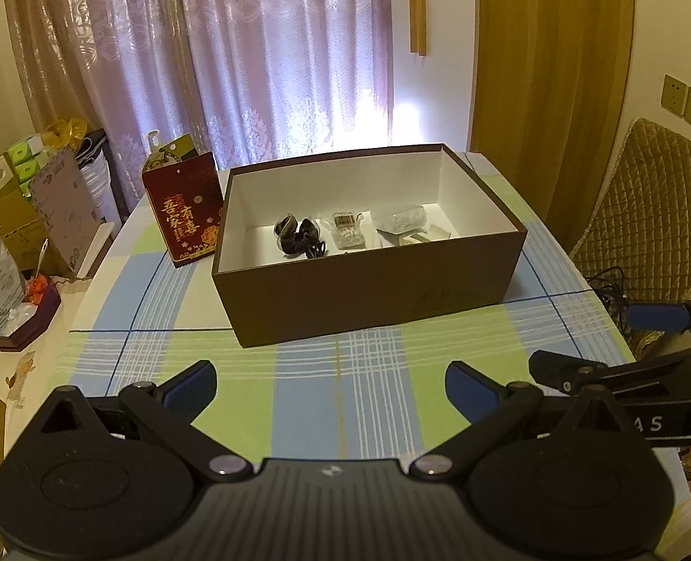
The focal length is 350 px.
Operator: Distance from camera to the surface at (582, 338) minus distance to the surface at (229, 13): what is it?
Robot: Close to -0.692 m.
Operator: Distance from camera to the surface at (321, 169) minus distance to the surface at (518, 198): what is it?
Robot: Close to -0.093 m.
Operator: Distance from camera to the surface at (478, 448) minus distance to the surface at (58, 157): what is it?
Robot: Close to -0.851 m.
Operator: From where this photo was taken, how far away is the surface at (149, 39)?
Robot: Roughly 1.033 m.
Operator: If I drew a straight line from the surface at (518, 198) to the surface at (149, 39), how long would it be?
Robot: They're about 1.479 m apart.
